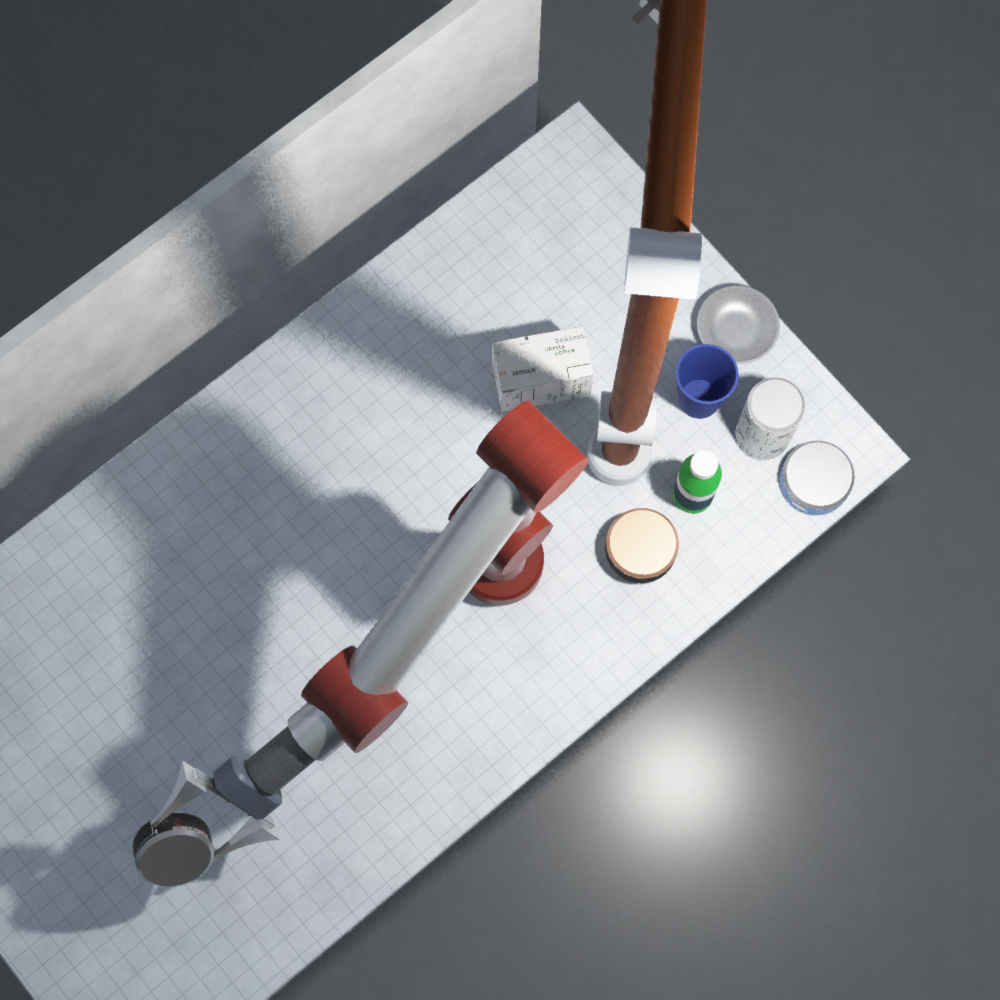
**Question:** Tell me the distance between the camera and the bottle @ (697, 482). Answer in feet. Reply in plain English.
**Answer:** That's 7.3 feet.

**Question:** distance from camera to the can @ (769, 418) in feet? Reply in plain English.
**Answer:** I'd say 7.3 feet.

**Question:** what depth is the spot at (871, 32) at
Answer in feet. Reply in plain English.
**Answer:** Roughly 10.5 feet from the viewpoint.

